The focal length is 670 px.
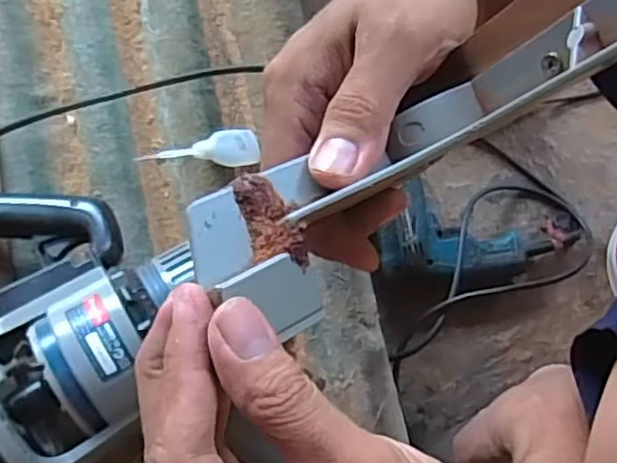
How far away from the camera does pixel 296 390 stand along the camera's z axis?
198 mm

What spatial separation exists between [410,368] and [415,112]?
56.0 cm

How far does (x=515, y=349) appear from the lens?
75.9 centimetres

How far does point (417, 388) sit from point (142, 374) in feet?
1.924

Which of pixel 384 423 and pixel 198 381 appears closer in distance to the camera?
pixel 198 381

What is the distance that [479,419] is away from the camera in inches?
27.41

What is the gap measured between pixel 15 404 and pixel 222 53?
0.375 metres

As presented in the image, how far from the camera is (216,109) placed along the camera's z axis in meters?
0.663

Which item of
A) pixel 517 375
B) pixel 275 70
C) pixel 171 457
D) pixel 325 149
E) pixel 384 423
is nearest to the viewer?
pixel 171 457

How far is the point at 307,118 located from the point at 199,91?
1.324 ft

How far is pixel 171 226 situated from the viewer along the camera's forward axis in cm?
65.1

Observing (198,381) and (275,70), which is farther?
(275,70)

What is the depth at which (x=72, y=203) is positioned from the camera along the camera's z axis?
0.590 metres

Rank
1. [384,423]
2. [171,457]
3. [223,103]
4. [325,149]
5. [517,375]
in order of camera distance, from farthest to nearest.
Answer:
[517,375]
[223,103]
[384,423]
[325,149]
[171,457]

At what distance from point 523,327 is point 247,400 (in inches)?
24.88

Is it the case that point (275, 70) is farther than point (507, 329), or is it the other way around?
point (507, 329)

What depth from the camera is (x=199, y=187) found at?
64.0 cm

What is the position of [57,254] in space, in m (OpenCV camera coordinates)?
(-0.205, 0.020, 0.575)

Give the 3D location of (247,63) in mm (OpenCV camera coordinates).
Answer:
(-57, -164, 668)

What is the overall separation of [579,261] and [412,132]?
0.585 meters

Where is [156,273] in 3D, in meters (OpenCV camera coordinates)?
(-0.115, 0.033, 0.532)

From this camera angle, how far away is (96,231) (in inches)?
23.03

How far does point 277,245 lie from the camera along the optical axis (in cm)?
22.3
